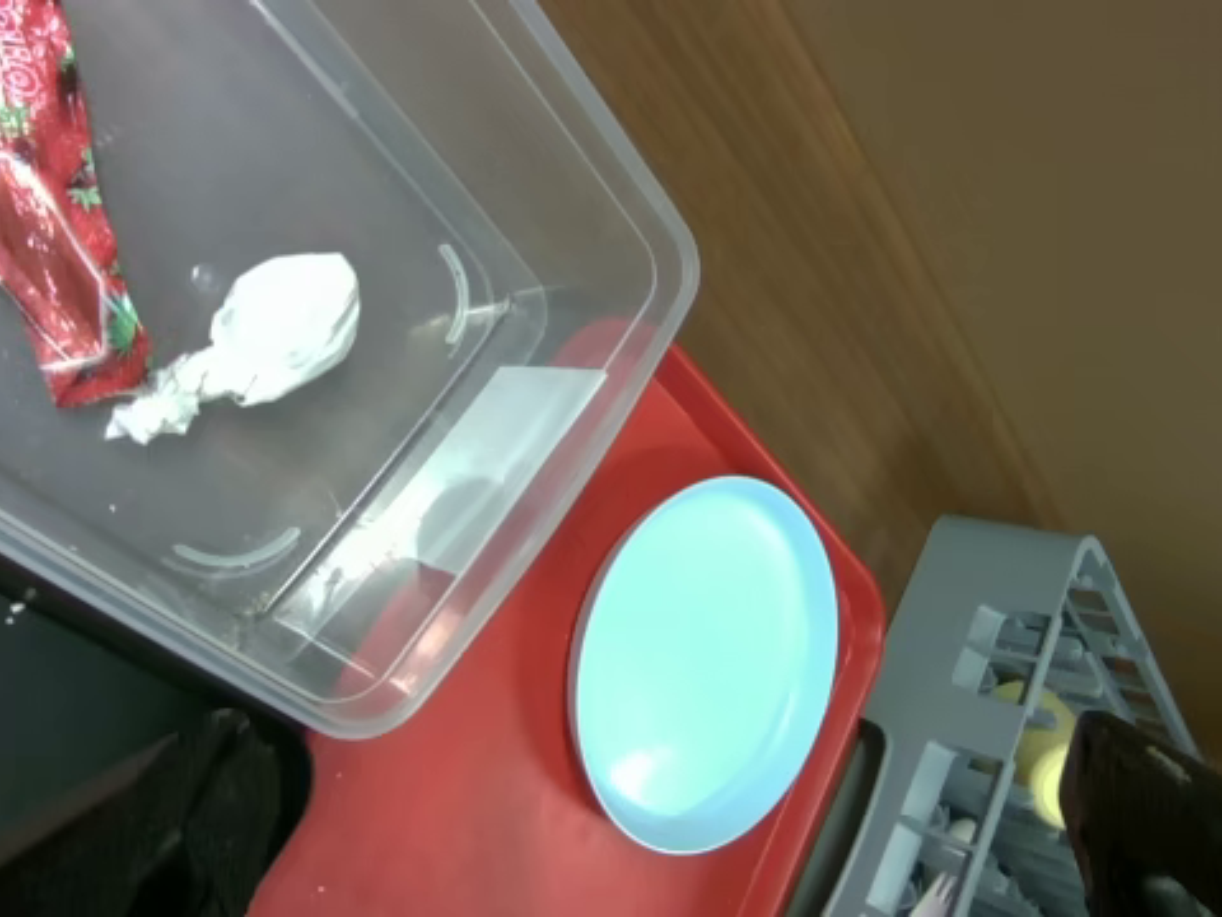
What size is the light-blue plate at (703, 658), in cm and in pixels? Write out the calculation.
True size ≈ 18.0 cm
Edge pixels: (703, 482), (703, 849)
Apparent size = 849 - 482 = 367 px
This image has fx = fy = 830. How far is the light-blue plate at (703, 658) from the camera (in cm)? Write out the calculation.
Depth = focal length · true size / apparent size = 830 · 18.0 / 367 = 40.7 cm
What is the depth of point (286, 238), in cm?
28.3
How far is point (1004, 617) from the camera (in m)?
0.51
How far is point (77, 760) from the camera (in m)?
0.24
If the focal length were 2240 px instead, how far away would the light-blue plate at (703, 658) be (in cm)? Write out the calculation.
Depth = focal length · true size / apparent size = 2240 · 18.0 / 367 = 109.9 cm
